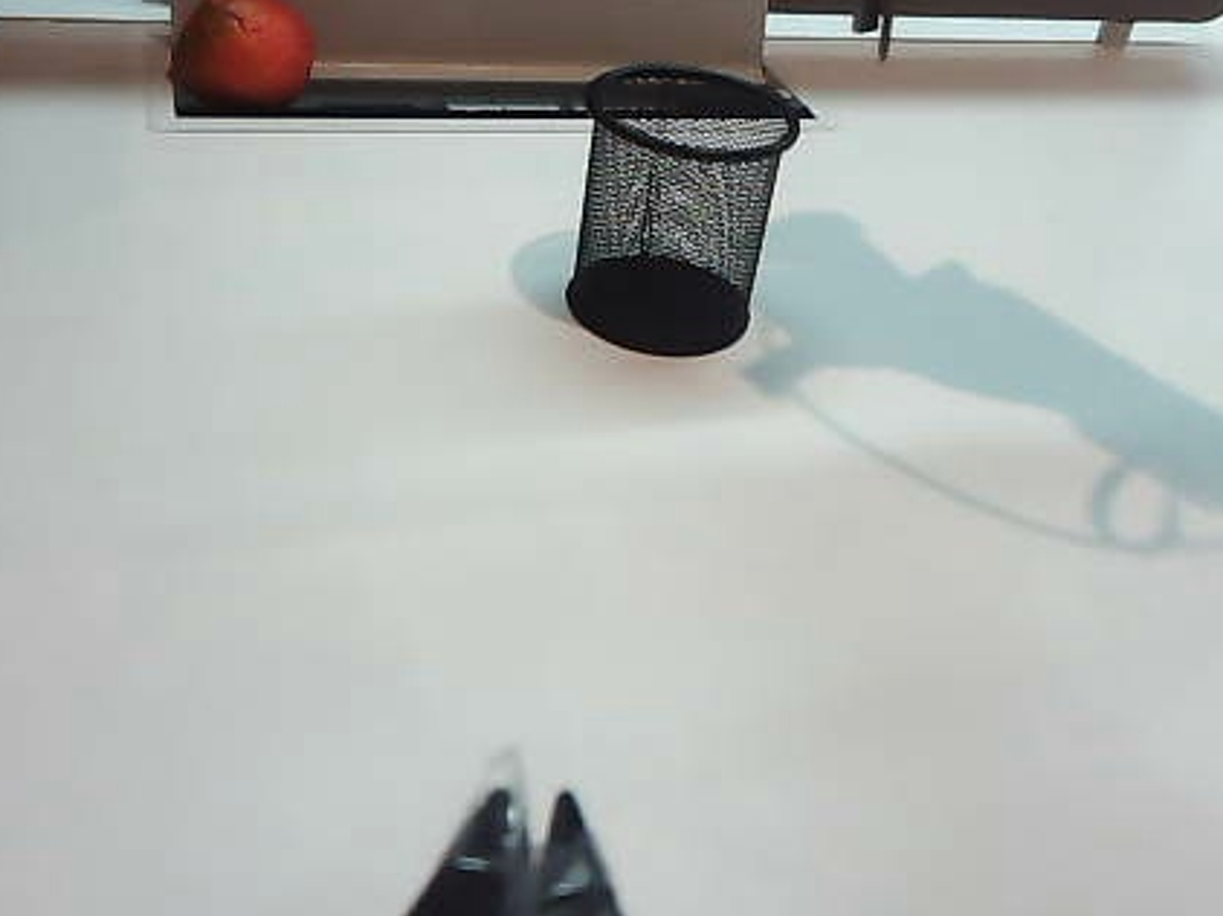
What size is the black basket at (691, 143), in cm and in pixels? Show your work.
True size ≈ 12.3 cm
Opposite edges: (666, 351), (698, 72)
Size in pixels = √((698 − 666)² + (351 − 72)²) = 281 px
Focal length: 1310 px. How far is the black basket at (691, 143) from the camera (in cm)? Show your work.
Distance = focal length × true size / size in pixels = 1310 × 12.3 / 281 = 57.3 cm
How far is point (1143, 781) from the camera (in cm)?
39.6
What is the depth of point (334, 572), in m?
0.423
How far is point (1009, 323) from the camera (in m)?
0.625
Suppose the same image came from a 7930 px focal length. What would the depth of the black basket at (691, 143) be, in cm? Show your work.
Distance = focal length × true size / size in pixels = 7930 × 12.3 / 281 = 347.1 cm
